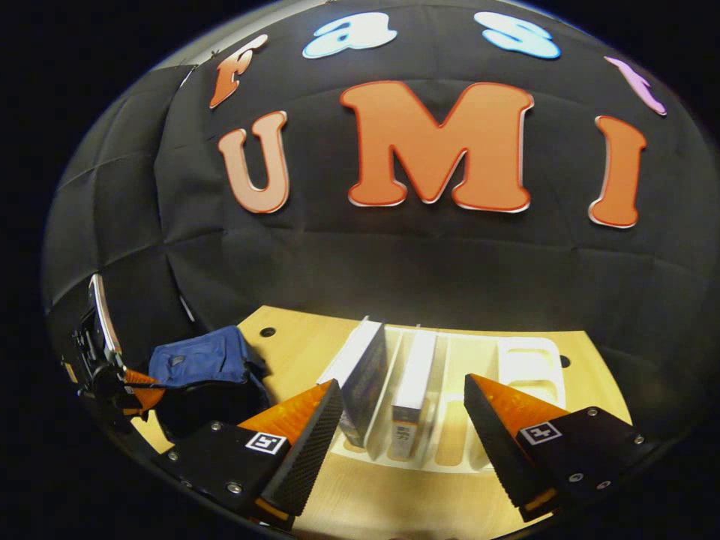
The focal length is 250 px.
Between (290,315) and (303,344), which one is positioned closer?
(303,344)

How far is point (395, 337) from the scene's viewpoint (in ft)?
1.336

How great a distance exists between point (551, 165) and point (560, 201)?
8.7 cm

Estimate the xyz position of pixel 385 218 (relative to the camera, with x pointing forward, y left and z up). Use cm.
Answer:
(49.8, -5.1, 12.4)

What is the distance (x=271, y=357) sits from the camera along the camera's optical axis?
1.939 feet

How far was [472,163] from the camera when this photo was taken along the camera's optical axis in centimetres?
36.9

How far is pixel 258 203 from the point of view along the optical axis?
602 mm

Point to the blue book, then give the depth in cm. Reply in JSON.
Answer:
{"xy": [361, 374], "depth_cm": 27.3}

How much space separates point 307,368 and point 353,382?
34.6cm

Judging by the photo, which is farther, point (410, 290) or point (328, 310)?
point (328, 310)

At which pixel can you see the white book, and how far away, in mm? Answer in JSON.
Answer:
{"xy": [412, 382], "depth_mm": 219}

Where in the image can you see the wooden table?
[376, 502]

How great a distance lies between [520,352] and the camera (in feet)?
0.975

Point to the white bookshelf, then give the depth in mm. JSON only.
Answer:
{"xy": [526, 367], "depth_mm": 266}

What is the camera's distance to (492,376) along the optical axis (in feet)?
1.012

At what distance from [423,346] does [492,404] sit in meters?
0.191

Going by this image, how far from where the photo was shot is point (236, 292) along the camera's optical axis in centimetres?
83.7

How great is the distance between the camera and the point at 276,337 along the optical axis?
677 mm

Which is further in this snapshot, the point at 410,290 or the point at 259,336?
the point at 259,336

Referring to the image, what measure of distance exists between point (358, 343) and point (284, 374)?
0.349 meters

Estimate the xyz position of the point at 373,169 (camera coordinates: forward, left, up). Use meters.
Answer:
(0.441, -0.022, 0.226)
